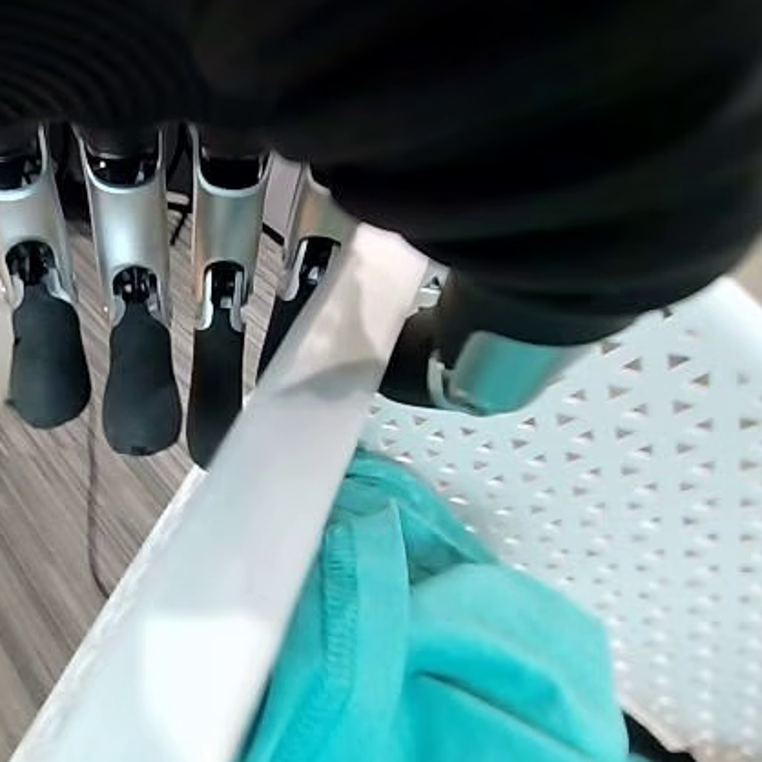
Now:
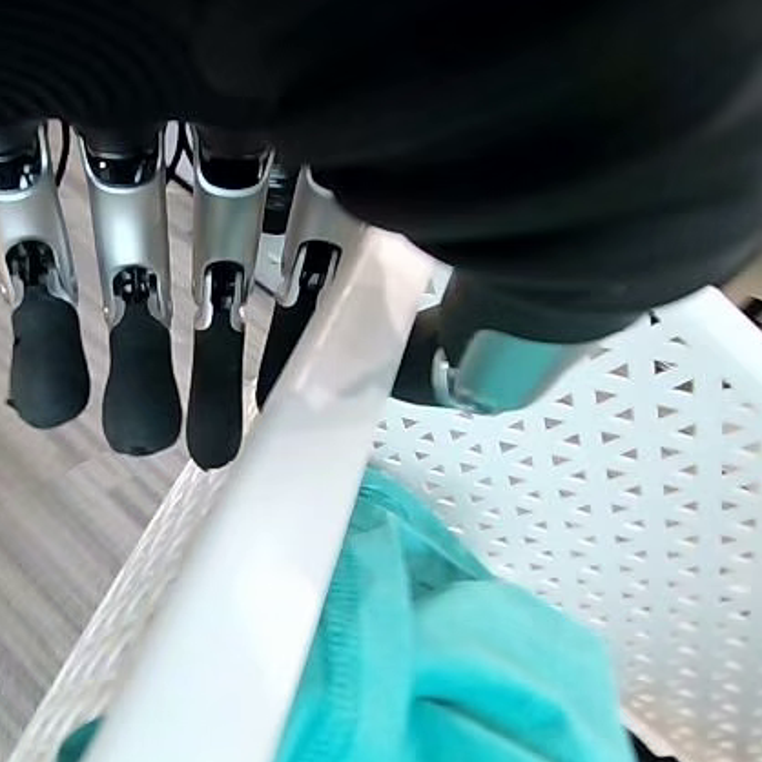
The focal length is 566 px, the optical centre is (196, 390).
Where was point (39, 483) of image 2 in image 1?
hidden
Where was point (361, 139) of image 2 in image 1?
on the gripper
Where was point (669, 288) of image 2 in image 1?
on the gripper
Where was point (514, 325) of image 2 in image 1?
on the gripper
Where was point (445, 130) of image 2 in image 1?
on the gripper
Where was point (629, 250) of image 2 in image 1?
on the gripper
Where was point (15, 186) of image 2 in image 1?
on the gripper
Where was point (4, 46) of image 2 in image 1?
on the gripper
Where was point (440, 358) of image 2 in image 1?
on the gripper
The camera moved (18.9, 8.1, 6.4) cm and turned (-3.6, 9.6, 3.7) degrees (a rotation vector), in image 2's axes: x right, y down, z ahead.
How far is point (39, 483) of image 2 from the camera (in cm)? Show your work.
Same point in image 1: hidden, so can't triangulate
Depth ≈ 96.2 cm
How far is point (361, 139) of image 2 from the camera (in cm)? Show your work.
Same point in image 1: it moves with the camera, so can't triangulate
Depth ≈ 5.9 cm
